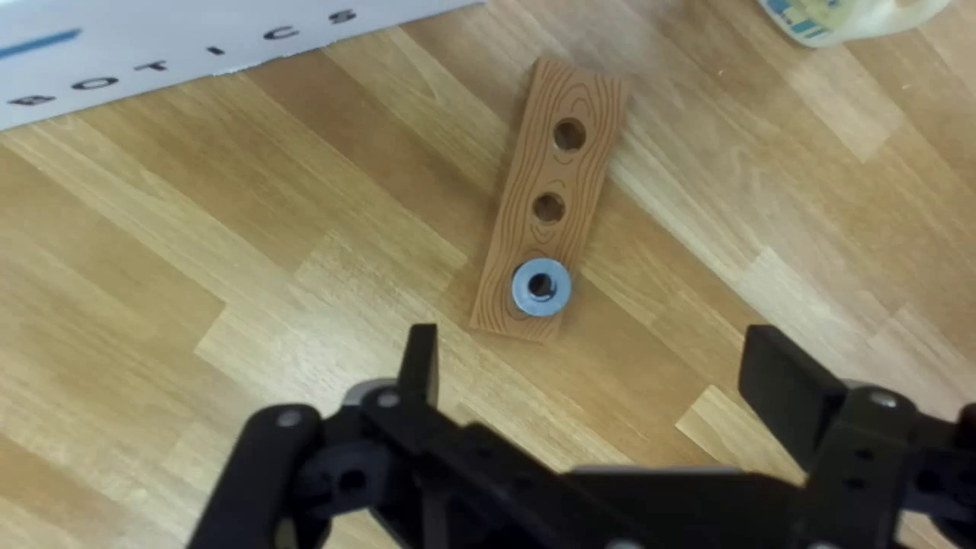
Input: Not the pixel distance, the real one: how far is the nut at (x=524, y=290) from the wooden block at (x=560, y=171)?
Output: They're about 5.2 cm apart.
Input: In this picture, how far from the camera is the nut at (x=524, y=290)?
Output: 24.1 cm or so.
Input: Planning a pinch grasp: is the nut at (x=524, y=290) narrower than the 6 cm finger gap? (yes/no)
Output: Yes.
